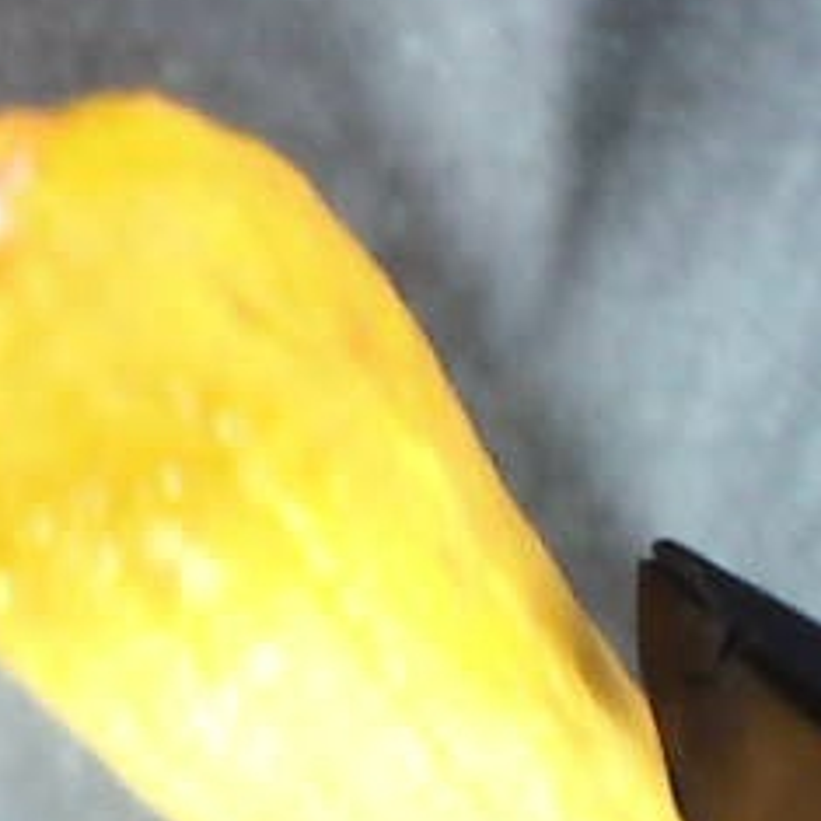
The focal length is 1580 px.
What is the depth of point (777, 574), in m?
0.18
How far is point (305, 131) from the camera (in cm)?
14.4
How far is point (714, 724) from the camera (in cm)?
11.7
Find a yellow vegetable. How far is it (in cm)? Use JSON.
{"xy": [253, 738], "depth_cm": 11.9}
